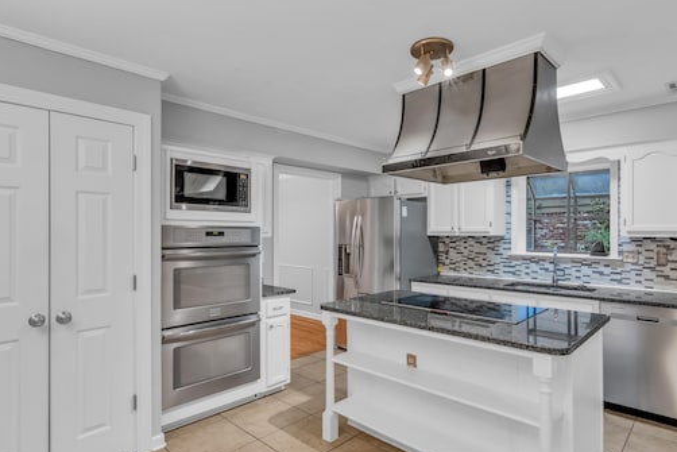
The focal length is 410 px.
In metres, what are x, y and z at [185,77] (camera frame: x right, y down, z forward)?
(-1.05, -1.02, 2.89)

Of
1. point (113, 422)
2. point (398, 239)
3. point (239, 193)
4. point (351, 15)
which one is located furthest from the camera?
point (398, 239)

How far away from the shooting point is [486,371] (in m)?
2.21

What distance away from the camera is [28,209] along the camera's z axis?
2.30 meters

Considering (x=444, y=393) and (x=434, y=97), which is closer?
(x=444, y=393)

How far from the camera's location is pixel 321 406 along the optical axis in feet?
10.9

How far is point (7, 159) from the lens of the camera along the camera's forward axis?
7.37ft

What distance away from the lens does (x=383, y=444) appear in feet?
8.87

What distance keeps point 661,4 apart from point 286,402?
11.6ft

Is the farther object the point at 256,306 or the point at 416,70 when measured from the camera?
the point at 256,306

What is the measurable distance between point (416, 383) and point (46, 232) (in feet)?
7.31

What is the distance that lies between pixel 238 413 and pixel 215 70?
254 centimetres

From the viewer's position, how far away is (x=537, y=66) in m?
2.22

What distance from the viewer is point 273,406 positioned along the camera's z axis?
131 inches

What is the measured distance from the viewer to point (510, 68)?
2.30m

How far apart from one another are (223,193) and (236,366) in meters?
1.38

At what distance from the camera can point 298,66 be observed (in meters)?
2.70

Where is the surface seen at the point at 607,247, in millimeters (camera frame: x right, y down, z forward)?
(2494, 200, 3609)

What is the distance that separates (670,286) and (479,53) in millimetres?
2608

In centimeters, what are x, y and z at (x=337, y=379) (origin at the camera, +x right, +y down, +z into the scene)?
(0, 145, 384)

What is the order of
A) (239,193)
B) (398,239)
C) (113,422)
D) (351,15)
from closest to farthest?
(351,15)
(113,422)
(239,193)
(398,239)

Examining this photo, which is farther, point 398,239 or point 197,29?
point 398,239

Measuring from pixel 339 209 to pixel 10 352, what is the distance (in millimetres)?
3400
